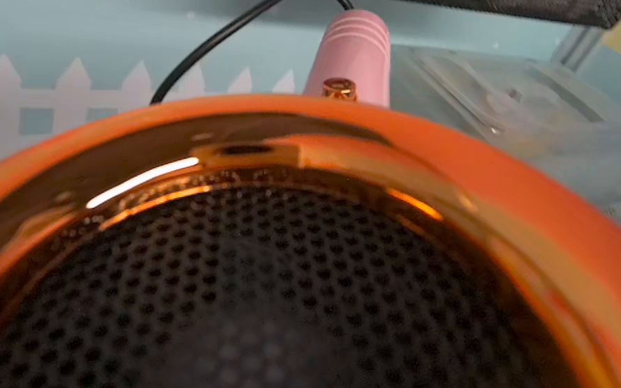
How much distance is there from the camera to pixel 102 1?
36.8 cm

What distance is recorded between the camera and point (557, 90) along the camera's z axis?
656 mm

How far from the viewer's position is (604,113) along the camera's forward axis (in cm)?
65.9

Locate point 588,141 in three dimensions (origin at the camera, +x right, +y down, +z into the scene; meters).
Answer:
(0.325, -0.066, 0.593)

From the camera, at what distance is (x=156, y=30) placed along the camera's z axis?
1.358 feet

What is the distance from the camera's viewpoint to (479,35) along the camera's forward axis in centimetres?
66.4

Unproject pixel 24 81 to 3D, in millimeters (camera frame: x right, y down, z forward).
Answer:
(-257, -93, 382)

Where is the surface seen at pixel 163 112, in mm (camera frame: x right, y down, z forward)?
(-27, -14, 80)

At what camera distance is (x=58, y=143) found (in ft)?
0.25

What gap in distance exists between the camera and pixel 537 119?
1.832ft

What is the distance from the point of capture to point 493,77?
0.59 m

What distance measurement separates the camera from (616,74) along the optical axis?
75.9 cm
